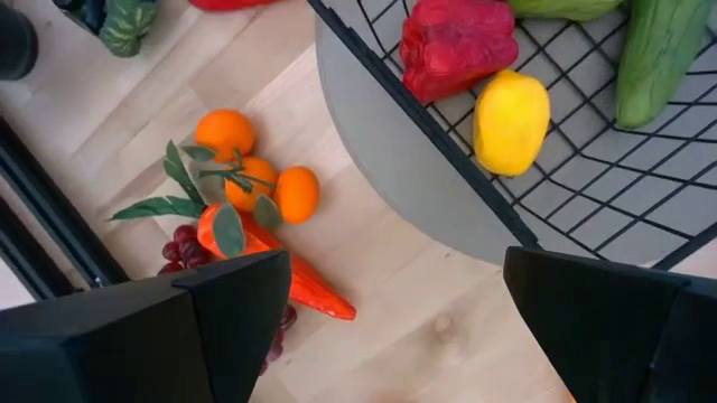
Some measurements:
**Relative to the yellow lemon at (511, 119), is steering to the left a move away from or toward it?**
Away from

**If the wrist camera rolled 180 degrees about its lens axis, on which side of the yellow lemon would the orange-red pepper at (309, 291) appear, left or right?**
Right

**Suppose an object were set at the exact midpoint of the red pepper at (459, 45) and the orange-red pepper at (309, 291). Would it show up right of the red pepper at (459, 45) in the image?**
No

